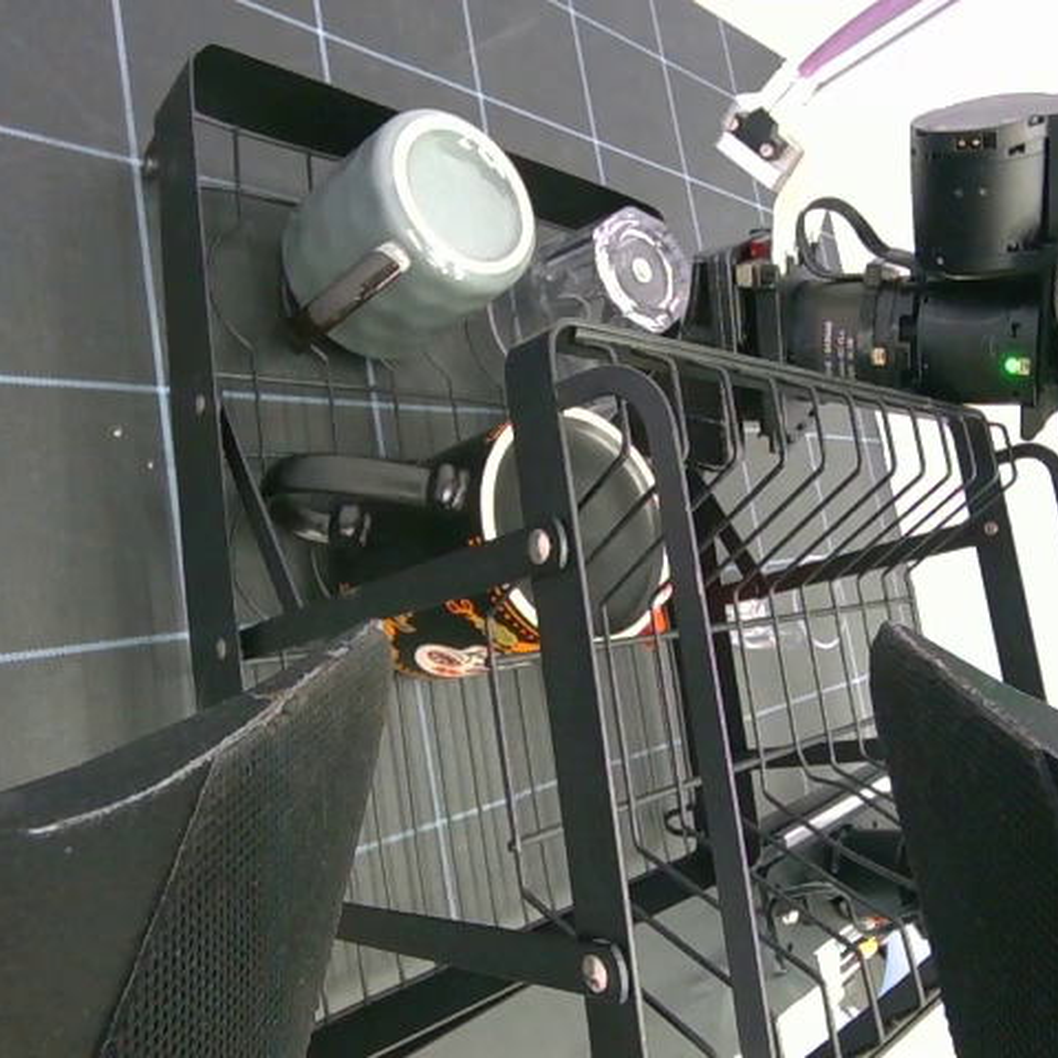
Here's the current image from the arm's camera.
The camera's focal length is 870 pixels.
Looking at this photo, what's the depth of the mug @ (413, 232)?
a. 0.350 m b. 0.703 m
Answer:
a
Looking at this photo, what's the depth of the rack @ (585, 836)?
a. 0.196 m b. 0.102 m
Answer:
a
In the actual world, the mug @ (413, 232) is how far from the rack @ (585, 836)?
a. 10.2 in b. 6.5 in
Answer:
a
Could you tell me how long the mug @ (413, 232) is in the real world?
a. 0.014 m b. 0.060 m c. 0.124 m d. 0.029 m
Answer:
c
